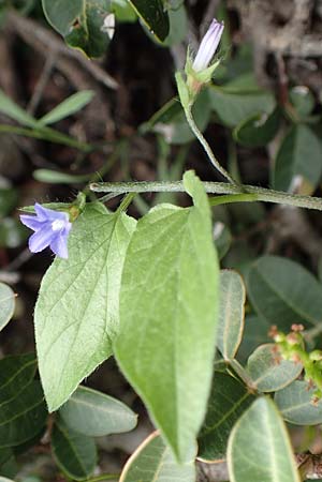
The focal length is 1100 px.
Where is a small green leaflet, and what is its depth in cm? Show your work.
Pixel: (171, 315)
Edge pixels: (175, 454), (188, 171)
Size in pixels = √((188 − 175)² + (454 − 171)²) = 283 px
True size ≈ 3.7 cm
Depth = focal length × true size ÷ size in pixels = 1100 × 3.7 ÷ 283 = 14.4 cm
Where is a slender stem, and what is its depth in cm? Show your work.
Pixel: (206, 146)
Edge pixels: (184, 107), (234, 184)
Size in pixels = √((234 − 184)² + (184 − 107)²) = 92 px
True size ≈ 1.4 cm
Depth = focal length × true size ÷ size in pixels = 1100 × 1.4 ÷ 92 = 16.7 cm
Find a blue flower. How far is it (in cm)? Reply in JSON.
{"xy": [48, 230], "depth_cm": 16.6}
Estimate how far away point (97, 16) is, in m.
0.194
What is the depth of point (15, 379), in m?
0.182
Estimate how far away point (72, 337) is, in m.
0.163
